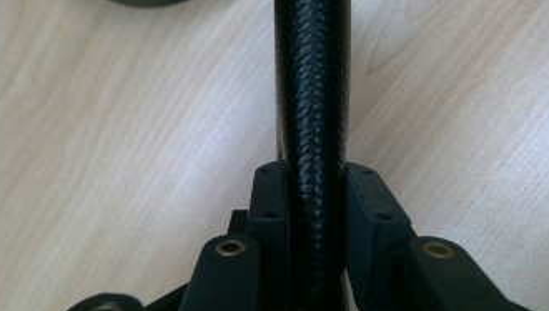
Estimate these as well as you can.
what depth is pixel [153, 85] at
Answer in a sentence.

It's about 0.212 metres away.

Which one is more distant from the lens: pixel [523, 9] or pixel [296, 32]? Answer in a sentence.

The more distant is pixel [523, 9].

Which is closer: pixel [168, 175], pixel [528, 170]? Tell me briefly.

Pixel [528, 170].

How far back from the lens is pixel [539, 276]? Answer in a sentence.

I'd say 0.158 metres.

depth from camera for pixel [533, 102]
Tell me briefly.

Somewhere near 0.164 metres.

